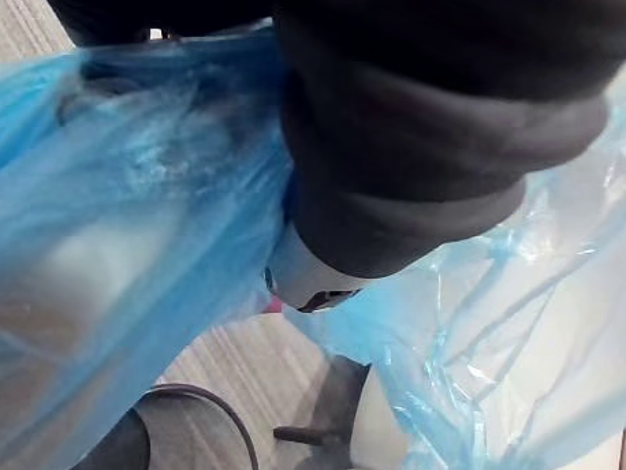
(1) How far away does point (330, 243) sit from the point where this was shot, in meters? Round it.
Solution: About 0.08 meters.
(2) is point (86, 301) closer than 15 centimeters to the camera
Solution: Yep.
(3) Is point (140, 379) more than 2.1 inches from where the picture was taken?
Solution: Yep.
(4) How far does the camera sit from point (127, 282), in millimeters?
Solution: About 81 millimeters.
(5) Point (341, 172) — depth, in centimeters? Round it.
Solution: About 7 centimeters.
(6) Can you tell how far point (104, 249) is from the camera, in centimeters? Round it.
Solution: About 8 centimeters.
